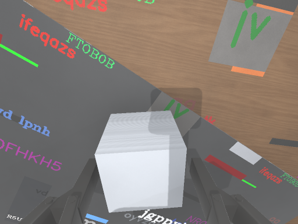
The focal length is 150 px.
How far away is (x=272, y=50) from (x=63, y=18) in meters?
0.192

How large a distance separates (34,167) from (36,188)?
3.8 cm

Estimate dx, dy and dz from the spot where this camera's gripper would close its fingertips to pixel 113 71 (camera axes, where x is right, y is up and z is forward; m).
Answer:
(-0.030, 0.088, 0.002)

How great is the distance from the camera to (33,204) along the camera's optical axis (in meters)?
0.215

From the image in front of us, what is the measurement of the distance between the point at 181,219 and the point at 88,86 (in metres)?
0.252

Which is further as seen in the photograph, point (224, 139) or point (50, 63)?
point (224, 139)

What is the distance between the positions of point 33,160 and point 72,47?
0.472ft

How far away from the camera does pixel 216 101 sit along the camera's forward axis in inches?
6.51

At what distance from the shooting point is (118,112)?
0.161 m

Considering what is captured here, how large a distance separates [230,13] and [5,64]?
0.203m

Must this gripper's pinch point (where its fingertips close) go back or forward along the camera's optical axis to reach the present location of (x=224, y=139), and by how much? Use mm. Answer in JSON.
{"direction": "forward", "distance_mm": 43}

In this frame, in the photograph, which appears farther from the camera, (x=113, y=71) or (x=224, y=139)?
(x=224, y=139)

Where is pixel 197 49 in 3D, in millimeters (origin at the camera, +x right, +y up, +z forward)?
(45, 58, 142)

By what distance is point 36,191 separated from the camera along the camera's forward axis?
20.5cm

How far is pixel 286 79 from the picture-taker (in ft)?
0.521

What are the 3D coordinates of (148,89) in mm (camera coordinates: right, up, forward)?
(0, 23, 152)

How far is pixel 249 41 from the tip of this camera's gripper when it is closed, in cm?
15.1

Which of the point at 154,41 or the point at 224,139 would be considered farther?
the point at 224,139

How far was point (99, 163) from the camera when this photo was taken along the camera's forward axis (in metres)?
0.107

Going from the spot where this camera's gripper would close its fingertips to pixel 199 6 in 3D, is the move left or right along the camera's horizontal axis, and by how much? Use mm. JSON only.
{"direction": "right", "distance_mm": 46}

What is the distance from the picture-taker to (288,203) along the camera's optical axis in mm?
245

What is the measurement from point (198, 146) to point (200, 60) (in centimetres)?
10.1

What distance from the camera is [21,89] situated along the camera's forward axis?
146mm

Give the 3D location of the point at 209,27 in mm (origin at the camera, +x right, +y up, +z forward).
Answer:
(54, 75, 134)

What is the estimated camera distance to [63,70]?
14.0cm
